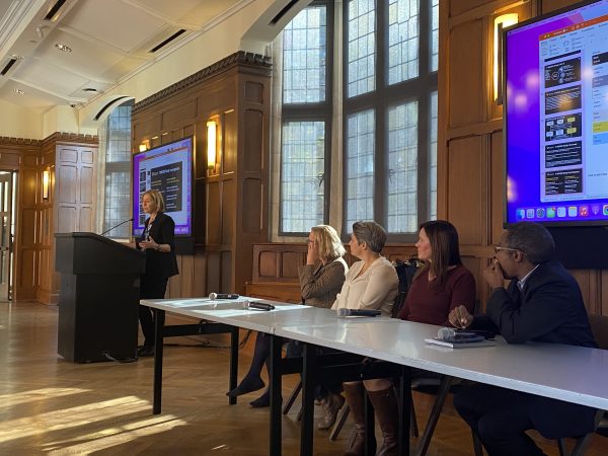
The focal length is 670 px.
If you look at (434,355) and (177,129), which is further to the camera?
(177,129)

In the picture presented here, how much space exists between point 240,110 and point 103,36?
227 centimetres

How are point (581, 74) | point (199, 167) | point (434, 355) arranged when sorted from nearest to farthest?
point (434, 355), point (581, 74), point (199, 167)

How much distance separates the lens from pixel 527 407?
210 centimetres

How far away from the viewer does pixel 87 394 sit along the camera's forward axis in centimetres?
434

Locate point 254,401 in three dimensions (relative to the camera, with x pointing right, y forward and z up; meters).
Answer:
(-0.30, 4.05, -1.04)

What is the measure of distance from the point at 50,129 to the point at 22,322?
427 centimetres

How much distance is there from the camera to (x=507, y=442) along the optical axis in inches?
83.7

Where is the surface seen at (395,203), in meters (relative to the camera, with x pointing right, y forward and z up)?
(0.85, 6.22, 0.23)

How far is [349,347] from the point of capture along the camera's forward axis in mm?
2086

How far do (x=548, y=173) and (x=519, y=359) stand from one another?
1438mm

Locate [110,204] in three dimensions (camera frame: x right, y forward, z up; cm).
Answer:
(-330, 1151, 41)

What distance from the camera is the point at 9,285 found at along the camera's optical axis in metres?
11.9

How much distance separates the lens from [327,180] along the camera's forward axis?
22.8 ft

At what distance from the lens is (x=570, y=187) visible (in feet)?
9.84

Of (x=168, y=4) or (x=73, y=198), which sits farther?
(x=73, y=198)

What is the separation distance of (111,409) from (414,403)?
1813 mm

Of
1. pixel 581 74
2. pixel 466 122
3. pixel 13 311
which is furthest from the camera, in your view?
pixel 13 311

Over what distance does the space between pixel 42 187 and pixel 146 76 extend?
436cm

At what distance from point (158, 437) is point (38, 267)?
9.43 metres

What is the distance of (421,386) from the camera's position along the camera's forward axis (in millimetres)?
2902

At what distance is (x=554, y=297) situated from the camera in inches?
84.6

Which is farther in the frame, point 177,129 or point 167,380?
point 177,129
